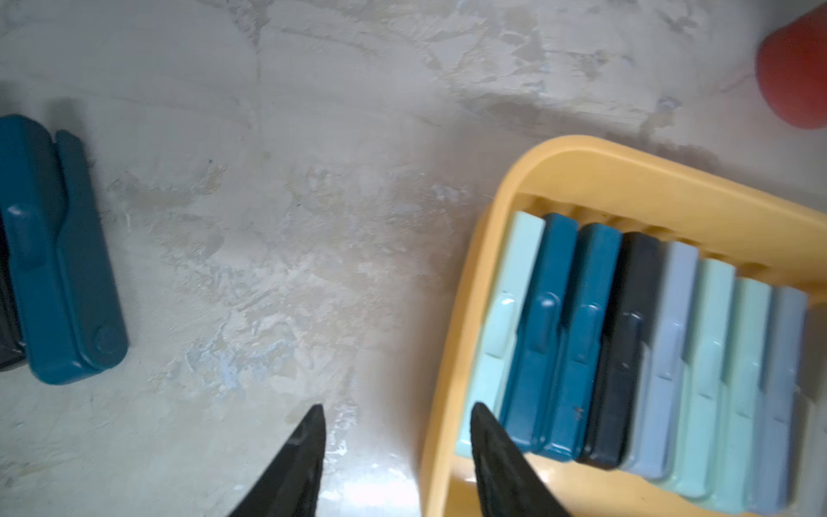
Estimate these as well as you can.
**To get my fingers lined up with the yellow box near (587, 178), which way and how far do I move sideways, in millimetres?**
102 millimetres to the right

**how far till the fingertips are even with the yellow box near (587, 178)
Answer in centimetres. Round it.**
10 centimetres

